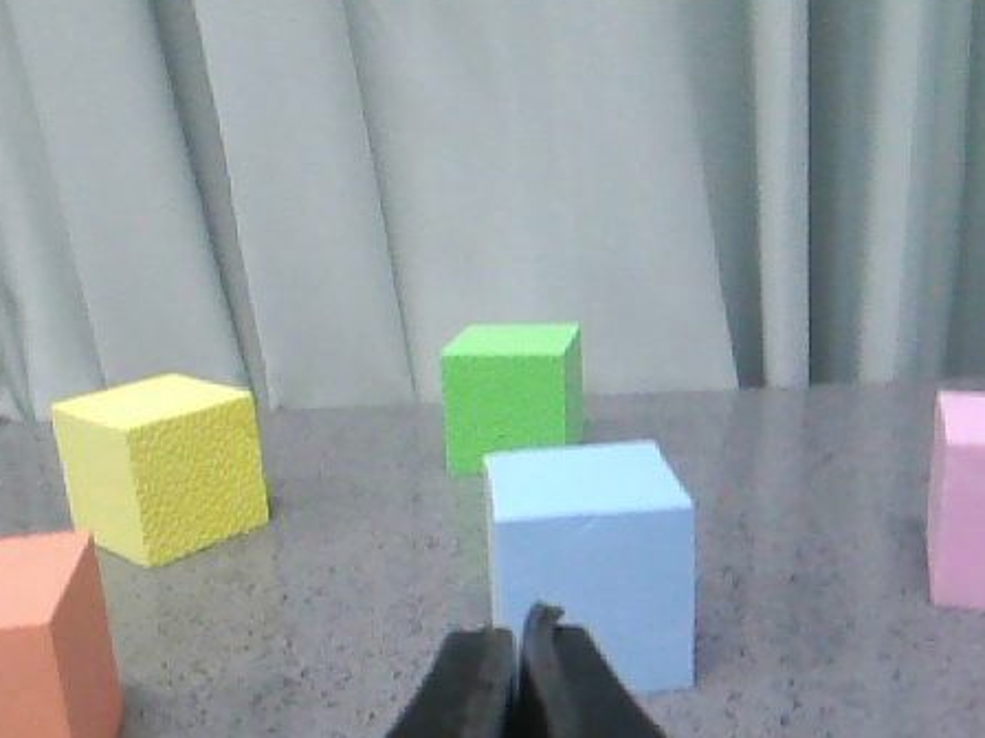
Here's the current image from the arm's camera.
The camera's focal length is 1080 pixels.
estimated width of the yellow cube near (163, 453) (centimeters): 8.4
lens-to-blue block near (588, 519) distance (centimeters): 31.6
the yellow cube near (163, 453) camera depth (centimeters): 43.9
